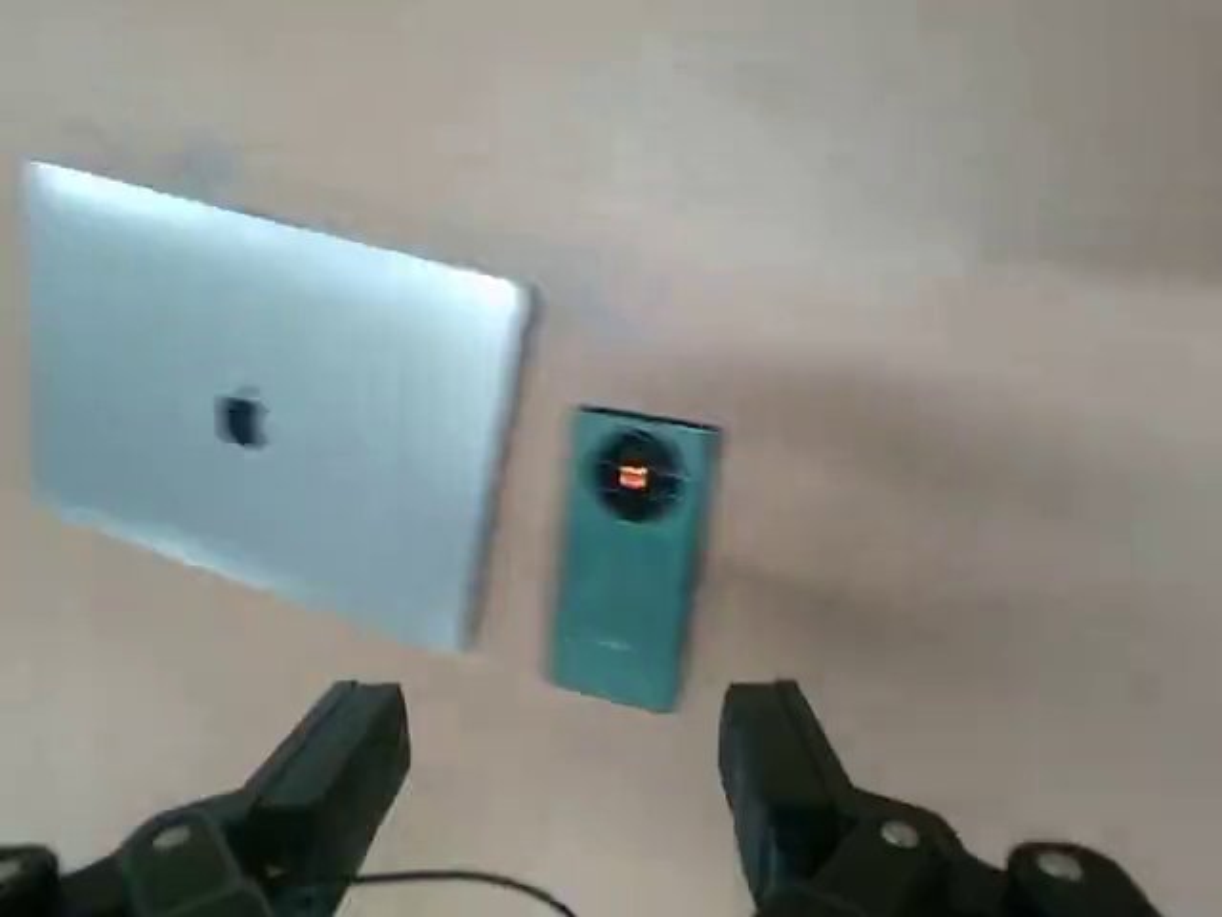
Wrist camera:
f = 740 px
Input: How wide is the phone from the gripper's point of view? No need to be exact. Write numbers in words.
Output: Seven centimetres.
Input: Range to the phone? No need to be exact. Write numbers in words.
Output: Thirty-eight centimetres.
